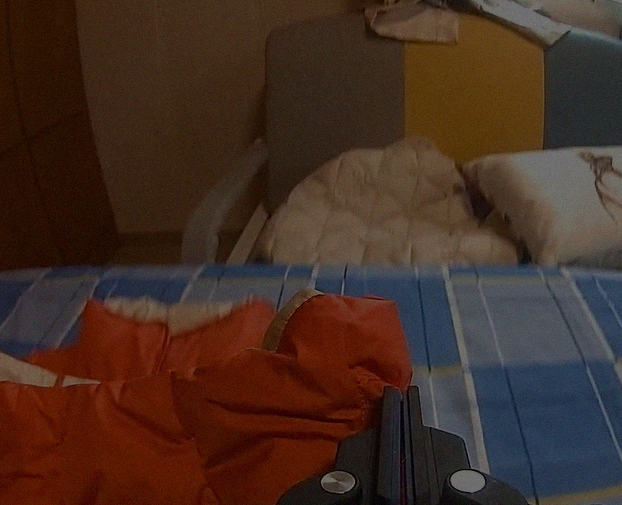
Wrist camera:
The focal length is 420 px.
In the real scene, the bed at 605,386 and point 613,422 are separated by 4.6 cm, point to point.
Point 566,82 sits 88.3 cm from the camera.
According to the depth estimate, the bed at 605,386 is 31.9 cm from the camera.
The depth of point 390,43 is 96.2 cm.
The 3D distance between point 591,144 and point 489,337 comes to 83.9 cm.
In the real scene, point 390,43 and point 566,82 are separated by 46.9 cm, point to point.
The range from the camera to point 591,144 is 91.1 cm.
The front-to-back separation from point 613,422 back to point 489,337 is 12.3 cm.
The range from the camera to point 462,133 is 98.1 cm.
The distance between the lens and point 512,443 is 29.1 cm.
